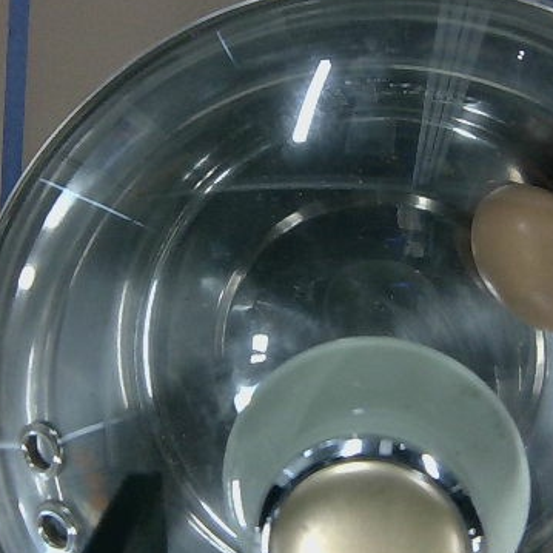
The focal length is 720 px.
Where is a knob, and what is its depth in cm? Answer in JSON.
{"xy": [367, 544], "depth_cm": 13.7}
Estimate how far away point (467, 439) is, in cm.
15.1
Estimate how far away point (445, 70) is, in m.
0.212
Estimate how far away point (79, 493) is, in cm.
22.3
